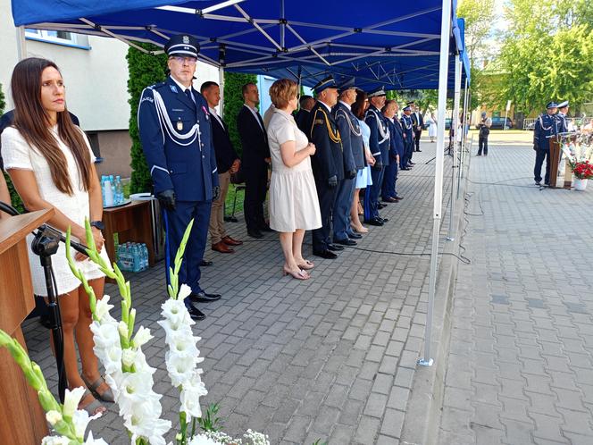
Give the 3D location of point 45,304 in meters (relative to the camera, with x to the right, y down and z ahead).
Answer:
(-1.64, 0.53, 2.97)

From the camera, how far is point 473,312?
4.41m

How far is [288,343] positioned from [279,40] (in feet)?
14.3

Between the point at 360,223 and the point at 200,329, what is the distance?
3727 millimetres

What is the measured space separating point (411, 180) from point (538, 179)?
3209 mm

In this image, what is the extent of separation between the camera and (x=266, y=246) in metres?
6.11

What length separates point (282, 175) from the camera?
181 inches

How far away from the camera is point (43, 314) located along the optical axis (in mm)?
2963

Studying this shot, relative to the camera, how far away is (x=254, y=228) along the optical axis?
21.5 ft

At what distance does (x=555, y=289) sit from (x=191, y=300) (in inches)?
150

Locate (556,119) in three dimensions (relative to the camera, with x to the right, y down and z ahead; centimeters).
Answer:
(619, -245, 1084)

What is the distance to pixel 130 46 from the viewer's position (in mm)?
5812

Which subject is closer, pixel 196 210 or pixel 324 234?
pixel 196 210

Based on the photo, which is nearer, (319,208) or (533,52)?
(319,208)

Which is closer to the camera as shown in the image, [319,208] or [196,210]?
[196,210]

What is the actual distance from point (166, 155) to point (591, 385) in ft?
11.3

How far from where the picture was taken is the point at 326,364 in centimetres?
310

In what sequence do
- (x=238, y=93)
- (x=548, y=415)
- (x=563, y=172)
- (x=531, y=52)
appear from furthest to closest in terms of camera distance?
1. (x=531, y=52)
2. (x=563, y=172)
3. (x=238, y=93)
4. (x=548, y=415)

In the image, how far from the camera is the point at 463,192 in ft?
35.0

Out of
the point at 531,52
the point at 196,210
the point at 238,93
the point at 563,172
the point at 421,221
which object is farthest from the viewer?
the point at 531,52

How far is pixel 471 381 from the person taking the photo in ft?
10.6

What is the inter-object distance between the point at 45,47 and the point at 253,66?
478 cm

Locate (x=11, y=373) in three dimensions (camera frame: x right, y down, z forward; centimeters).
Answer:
(-99, 52, 158)
